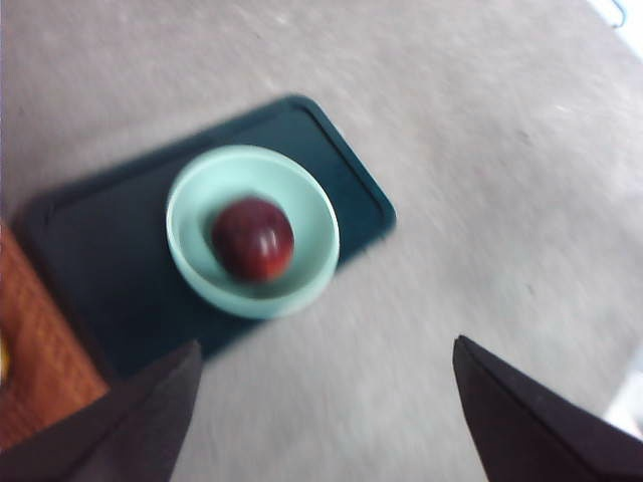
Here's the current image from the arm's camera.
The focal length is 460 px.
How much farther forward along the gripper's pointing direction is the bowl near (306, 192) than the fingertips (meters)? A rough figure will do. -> around 0.25 meters
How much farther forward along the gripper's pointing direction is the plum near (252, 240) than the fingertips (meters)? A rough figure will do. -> around 0.20 meters
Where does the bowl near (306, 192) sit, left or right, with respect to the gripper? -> left
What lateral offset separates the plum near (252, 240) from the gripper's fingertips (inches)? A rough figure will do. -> 2 inches to the left
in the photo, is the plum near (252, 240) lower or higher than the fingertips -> higher
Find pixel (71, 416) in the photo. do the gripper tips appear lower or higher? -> higher
